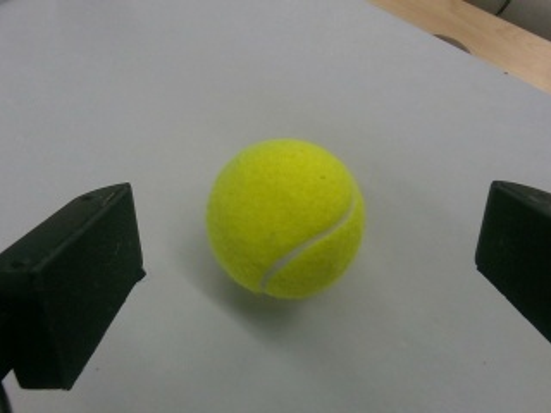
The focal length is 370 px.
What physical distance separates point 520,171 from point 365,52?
0.130m

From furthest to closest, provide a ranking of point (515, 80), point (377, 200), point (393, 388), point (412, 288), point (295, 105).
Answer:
point (515, 80) → point (295, 105) → point (377, 200) → point (412, 288) → point (393, 388)

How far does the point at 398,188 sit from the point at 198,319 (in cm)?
13.0

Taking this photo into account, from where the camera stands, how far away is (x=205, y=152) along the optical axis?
216mm

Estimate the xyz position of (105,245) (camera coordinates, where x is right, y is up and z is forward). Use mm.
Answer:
(-35, -8, 78)

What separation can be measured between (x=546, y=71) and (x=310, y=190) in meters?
0.299

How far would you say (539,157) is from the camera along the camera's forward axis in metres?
0.233

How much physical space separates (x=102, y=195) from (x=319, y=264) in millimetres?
81

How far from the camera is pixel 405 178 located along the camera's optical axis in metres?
0.218

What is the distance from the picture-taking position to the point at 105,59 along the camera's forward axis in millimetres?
244

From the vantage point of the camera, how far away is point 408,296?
18.4 centimetres

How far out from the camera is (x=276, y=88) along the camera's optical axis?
243 mm

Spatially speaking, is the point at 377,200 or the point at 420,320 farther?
the point at 377,200

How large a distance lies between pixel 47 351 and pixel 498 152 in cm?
25.4

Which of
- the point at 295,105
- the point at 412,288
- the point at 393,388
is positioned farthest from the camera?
the point at 295,105

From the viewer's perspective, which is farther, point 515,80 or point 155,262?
point 515,80

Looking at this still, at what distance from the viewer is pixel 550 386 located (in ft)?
0.551

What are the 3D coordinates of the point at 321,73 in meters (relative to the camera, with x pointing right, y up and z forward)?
(0.031, 0.091, 0.253)

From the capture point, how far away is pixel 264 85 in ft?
0.801

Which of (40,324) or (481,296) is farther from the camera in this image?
(481,296)

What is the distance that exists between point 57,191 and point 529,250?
0.206 metres

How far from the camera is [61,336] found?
64mm

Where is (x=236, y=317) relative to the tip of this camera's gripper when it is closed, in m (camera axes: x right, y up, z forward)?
(-0.029, -0.043, 0.061)

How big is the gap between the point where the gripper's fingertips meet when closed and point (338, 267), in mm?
38

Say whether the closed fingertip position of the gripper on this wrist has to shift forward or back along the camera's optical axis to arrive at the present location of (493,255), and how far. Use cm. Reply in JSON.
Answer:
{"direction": "back", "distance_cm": 2.4}

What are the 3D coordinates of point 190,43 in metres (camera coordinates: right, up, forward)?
(-0.058, 0.112, 0.257)

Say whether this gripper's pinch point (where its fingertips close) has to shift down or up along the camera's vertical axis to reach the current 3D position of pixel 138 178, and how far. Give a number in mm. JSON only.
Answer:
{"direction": "up", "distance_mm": 24}
